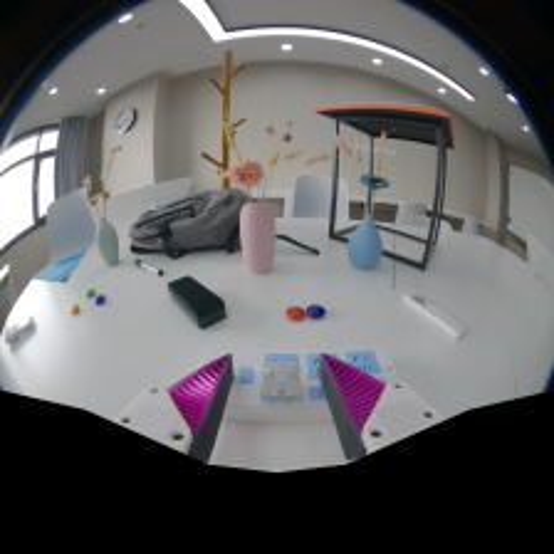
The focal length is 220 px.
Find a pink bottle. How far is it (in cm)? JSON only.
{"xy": [255, 218], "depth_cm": 43.4}
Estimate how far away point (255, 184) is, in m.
0.390
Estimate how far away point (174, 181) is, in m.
1.326
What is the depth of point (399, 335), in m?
0.293
